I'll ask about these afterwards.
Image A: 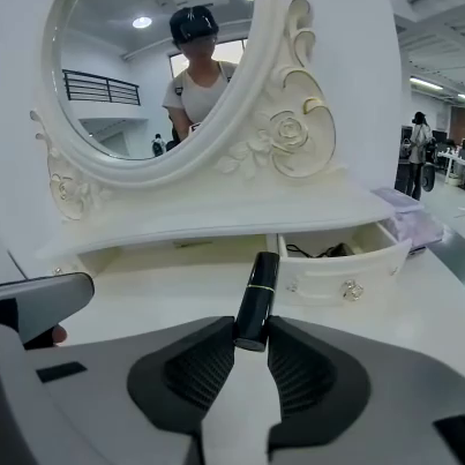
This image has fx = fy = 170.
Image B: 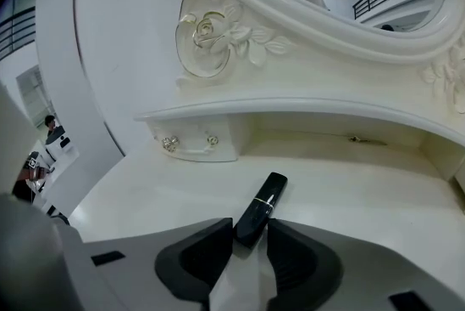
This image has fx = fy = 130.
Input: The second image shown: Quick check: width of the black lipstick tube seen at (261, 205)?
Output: 20 millimeters
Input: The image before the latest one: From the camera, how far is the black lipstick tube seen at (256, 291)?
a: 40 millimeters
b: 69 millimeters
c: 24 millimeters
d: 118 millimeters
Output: d
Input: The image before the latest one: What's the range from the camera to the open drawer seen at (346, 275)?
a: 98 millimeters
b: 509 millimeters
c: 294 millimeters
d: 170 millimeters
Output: d
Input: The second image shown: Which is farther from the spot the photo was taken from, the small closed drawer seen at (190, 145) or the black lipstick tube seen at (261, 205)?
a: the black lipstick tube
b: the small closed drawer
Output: b
